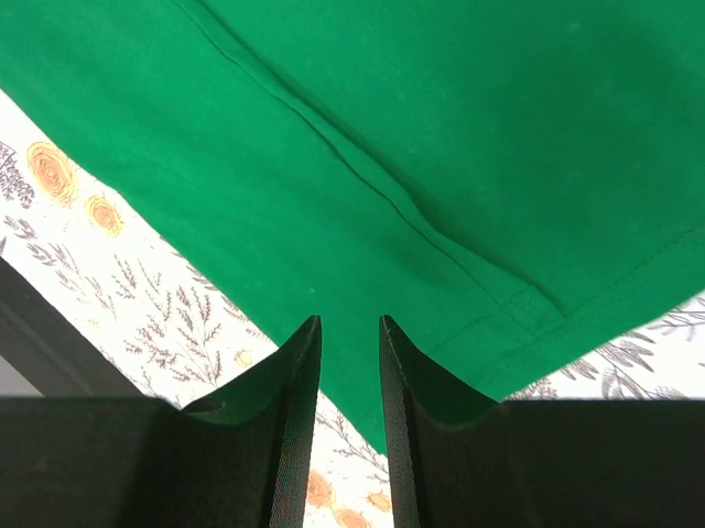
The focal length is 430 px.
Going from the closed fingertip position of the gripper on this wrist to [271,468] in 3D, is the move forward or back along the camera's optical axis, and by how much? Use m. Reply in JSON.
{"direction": "back", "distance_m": 0.086}

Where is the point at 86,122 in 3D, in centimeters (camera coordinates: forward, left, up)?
(22.1, 13.7, 7.6)

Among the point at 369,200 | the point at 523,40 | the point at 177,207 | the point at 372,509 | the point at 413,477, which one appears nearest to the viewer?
the point at 413,477

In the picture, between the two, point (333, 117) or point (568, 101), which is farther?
point (333, 117)

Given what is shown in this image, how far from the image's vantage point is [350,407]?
23.8 centimetres

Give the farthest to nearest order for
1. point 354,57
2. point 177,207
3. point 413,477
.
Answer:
point 177,207, point 354,57, point 413,477

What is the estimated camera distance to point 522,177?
161 millimetres

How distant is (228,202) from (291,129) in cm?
5.3

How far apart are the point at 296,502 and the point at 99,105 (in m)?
0.216

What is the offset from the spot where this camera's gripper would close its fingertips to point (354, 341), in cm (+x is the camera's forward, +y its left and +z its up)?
(7.3, -0.2, -1.8)

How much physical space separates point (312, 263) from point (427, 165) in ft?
0.242

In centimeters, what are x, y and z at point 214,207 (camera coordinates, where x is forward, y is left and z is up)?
(21.8, 7.0, 3.1)

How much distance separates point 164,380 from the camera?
30.8cm

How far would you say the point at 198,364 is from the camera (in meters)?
0.286

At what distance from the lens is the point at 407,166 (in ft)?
0.575

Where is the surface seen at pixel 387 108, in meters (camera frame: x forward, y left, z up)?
(0.168, -0.013, 0.063)

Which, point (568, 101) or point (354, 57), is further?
point (354, 57)

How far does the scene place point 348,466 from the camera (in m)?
0.275

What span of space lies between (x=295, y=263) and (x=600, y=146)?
0.450 ft

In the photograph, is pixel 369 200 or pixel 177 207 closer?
pixel 369 200

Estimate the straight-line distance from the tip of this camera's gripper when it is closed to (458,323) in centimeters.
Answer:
6.9

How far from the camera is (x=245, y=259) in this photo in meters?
0.224

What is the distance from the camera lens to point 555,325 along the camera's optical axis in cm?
17.9

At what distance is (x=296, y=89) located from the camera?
0.179m

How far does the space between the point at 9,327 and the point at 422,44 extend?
15.70 inches

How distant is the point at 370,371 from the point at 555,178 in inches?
5.05

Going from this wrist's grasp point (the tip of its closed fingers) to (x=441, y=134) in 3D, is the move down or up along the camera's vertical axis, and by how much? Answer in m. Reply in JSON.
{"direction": "up", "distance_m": 0.071}
